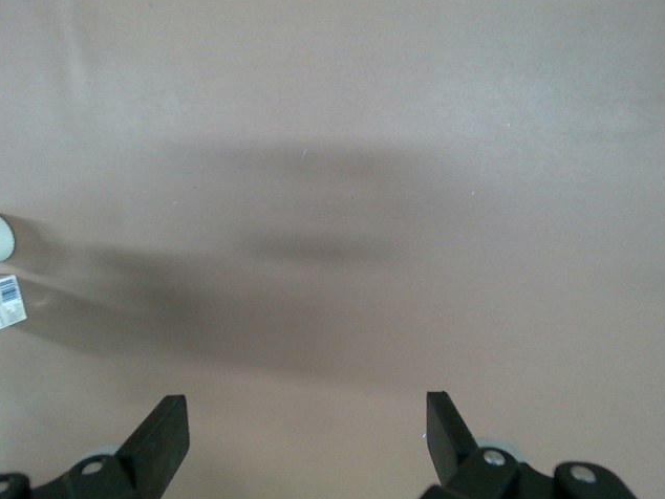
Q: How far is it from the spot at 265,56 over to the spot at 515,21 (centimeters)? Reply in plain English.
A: Roughly 25.9 centimeters in a straight line.
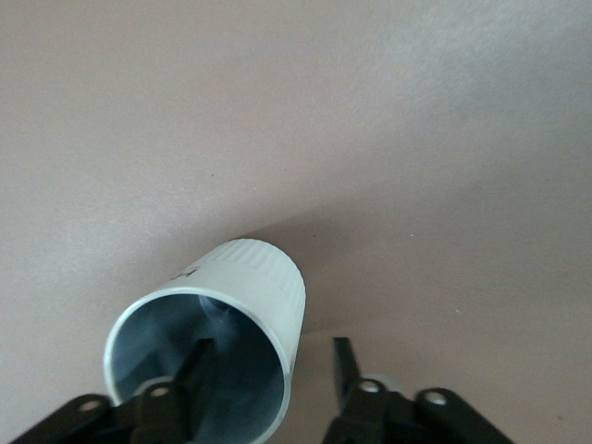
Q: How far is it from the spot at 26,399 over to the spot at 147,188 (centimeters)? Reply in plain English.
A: Roughly 19.6 centimeters in a straight line.
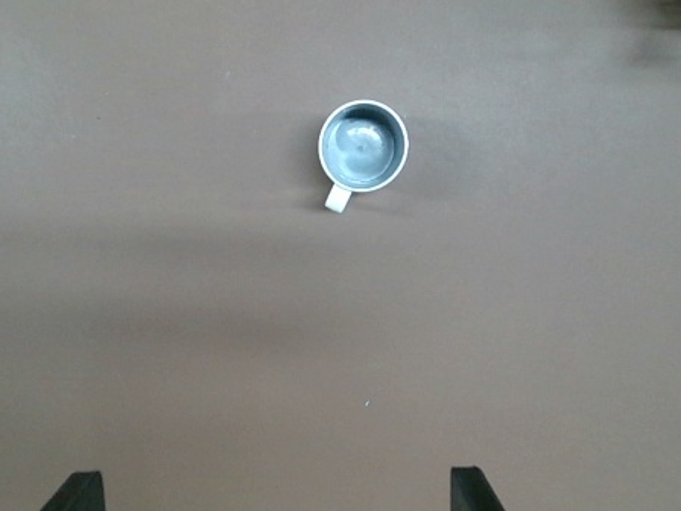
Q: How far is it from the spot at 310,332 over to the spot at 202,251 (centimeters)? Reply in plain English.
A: Roughly 15.3 centimeters in a straight line.
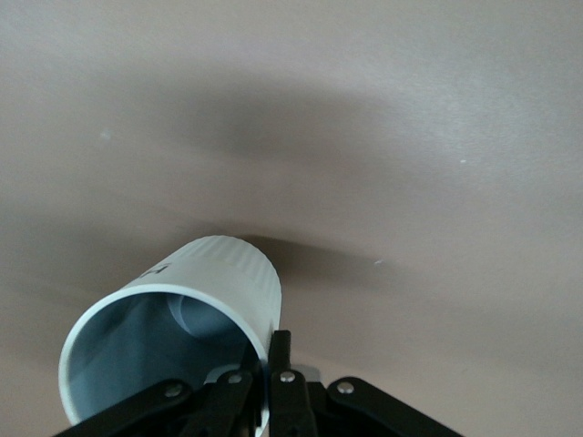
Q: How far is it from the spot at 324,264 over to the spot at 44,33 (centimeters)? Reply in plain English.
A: Roughly 22.7 centimeters in a straight line.
